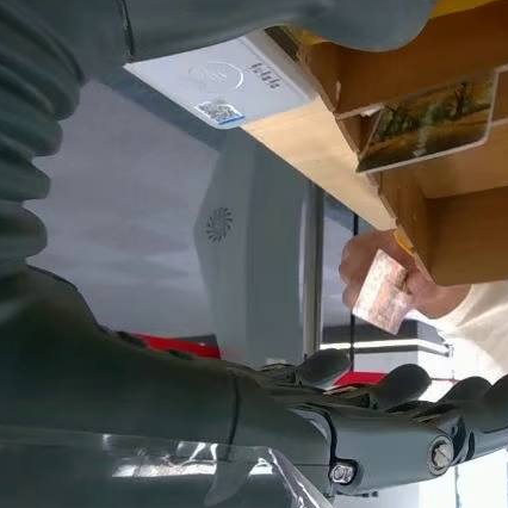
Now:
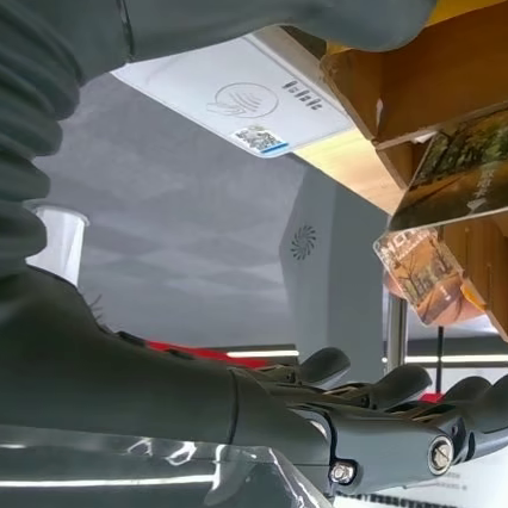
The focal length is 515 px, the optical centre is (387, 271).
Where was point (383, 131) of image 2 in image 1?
[341, 105]
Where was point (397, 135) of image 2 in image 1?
[353, 108]
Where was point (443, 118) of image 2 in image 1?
[387, 97]
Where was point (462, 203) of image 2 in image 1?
[408, 152]
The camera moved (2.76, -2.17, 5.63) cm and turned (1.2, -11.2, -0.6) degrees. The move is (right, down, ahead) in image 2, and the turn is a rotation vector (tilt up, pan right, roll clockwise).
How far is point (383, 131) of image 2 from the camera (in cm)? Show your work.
In image 1: (341, 105)
Lens distortion: small
Corrected for the turn = (341, 105) rotated by (-1.2, 11.2, 0.6) degrees = (444, 117)
Shift in x = 444 - 383 = 61 px
Pixels from centre = 444 - 387 = 57 px
Depth = (focal length * move right - pixels from centre * move ahead) / shift = (515 * 2.76 - 57 * 5.63) / 61 = (1421.4 - 320.91) / 61 = 1100.49 / 61 = 18.0 cm
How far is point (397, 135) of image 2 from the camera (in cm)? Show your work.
In image 1: (353, 108)
Lens distortion: small
Corrected for the turn = (353, 108) rotated by (-1.2, 11.2, 0.6) degrees = (456, 119)
Shift in x = 456 - 397 = 59 px
Pixels from centre = 456 - 387 = 69 px
Depth = (focal length * move right - pixels from centre * move ahead) / shift = (515 * 2.76 - 69 * 5.63) / 59 = (1421.4 - 388.47) / 59 = 1032.93 / 59 = 17.5 cm
